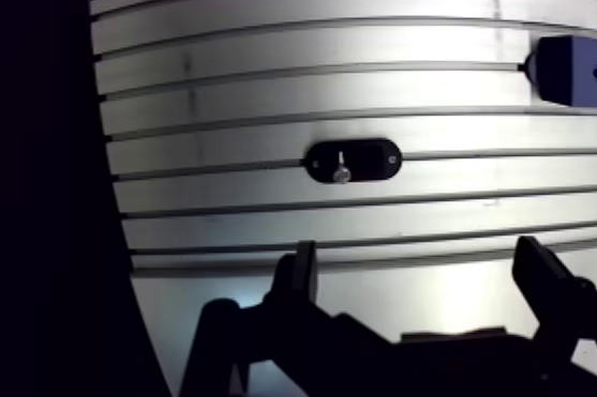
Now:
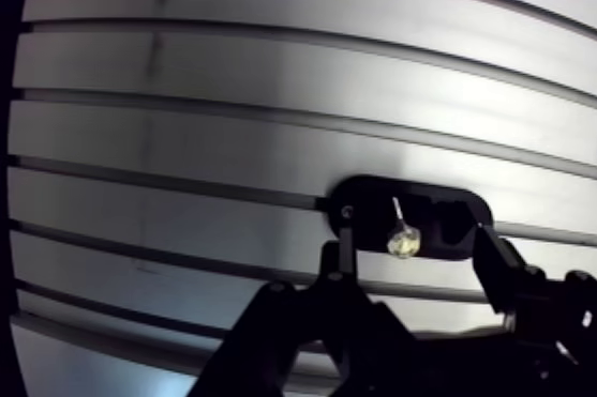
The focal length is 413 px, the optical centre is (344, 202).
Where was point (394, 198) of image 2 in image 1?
[340, 151]
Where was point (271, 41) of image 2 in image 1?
[255, 80]
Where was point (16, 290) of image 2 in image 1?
[130, 256]
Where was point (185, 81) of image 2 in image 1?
[213, 112]
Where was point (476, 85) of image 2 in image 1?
[376, 77]
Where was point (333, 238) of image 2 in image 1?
[312, 179]
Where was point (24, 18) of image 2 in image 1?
[98, 92]
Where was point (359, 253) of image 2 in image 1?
[329, 185]
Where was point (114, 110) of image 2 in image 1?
[175, 136]
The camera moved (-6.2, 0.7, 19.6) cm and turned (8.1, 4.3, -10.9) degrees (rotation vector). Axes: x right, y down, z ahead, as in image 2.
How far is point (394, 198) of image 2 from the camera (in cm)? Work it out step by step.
In image 1: (340, 151)
Lens distortion: small
Without the rotation = (340, 151) rotated by (-8.1, -4.3, 10.9) degrees = (313, 206)
Parallax in x = 313 - 394 = -81 px
Pixels from centre = 313 - 344 = -31 px
Depth = (focal length * move right - pixels from centre * move ahead) / parallax = (413 * (-6.2) - (-31) * 19.6) / (-81) = (-2560.6 - (-607.6)) / (-81) = -1953 / (-81) = 24.1 cm
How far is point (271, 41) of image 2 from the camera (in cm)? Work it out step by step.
In image 1: (255, 80)
Lens distortion: too large to triangulate
Depth: about 23.0 cm
